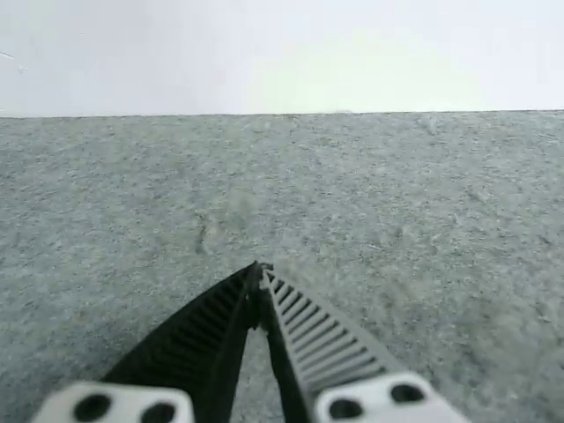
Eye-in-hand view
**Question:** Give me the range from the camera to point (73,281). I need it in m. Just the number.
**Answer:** 0.26

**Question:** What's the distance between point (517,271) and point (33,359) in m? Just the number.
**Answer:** 0.29

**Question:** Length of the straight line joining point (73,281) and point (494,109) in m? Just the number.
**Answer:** 0.44

